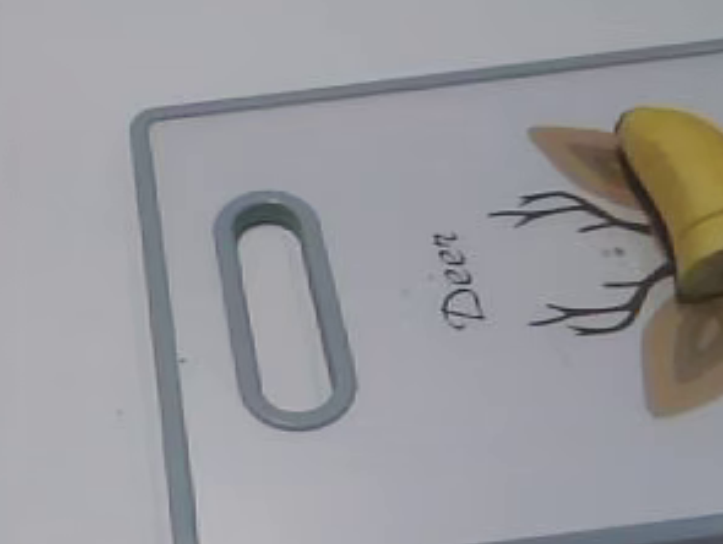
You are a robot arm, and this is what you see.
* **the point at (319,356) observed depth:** 16 in
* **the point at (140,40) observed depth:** 21 in
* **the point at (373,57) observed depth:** 20 in
